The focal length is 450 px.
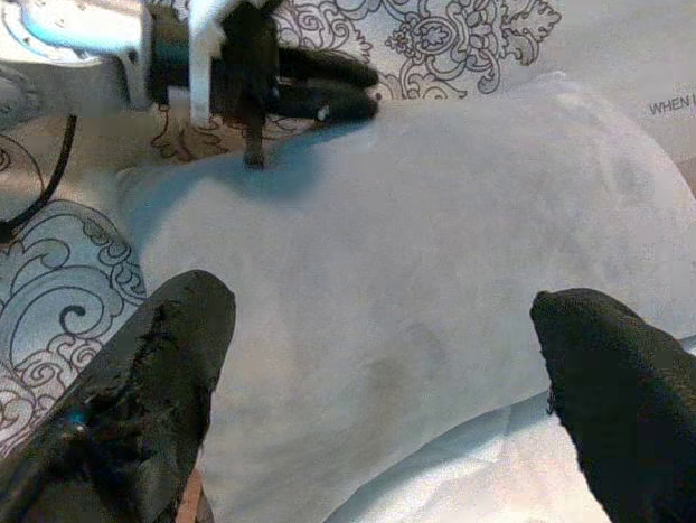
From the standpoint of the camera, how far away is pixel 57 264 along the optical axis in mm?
307

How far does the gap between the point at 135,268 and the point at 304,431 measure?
0.175 meters

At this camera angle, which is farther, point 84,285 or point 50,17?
point 84,285

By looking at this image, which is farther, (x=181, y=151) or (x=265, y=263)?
(x=181, y=151)

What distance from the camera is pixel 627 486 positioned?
7.0 centimetres

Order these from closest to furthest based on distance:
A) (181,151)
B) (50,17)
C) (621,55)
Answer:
(50,17) < (181,151) < (621,55)

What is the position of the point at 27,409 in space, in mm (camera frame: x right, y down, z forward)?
(-197, 91, 279)

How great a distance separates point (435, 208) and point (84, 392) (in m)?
0.234

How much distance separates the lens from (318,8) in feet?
1.116

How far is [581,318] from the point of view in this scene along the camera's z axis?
0.085 metres

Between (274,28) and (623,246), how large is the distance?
0.848ft

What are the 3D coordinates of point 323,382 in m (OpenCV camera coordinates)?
(-0.013, 0.063, 0.237)

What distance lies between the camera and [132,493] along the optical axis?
6.1 centimetres

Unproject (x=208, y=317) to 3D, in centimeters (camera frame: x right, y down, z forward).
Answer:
(-2.7, 1.1, 8.8)

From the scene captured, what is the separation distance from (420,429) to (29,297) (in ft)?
0.864

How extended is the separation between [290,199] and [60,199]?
0.168 m

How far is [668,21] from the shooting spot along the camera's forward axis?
1.419 ft

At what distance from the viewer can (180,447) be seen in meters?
0.071

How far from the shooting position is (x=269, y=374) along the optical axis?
0.235 meters

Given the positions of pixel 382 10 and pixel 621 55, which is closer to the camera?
pixel 382 10

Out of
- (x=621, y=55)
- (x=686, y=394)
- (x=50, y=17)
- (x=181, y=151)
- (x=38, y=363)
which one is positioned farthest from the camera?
(x=621, y=55)

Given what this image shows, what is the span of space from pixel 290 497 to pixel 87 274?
0.201 metres

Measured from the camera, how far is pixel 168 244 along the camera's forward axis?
0.275 meters
